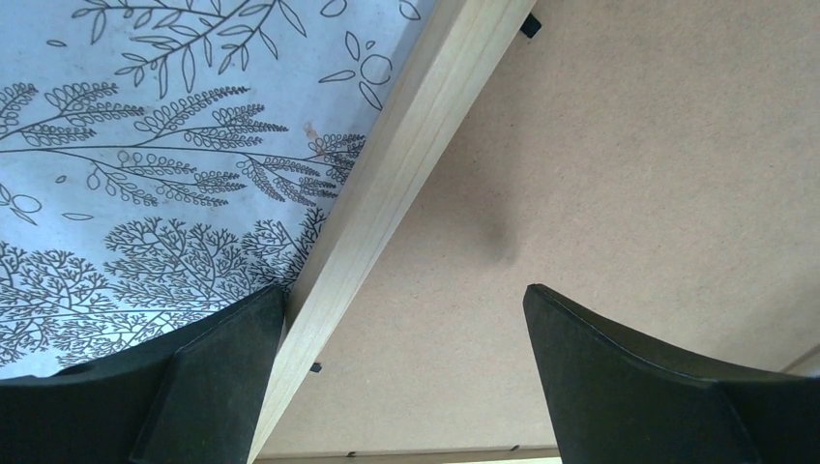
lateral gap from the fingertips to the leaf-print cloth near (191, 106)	Left 0.052 m.
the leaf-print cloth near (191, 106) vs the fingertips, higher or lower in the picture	Higher.
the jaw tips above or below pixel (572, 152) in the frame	Below.
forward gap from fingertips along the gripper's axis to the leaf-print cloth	0.008 m.
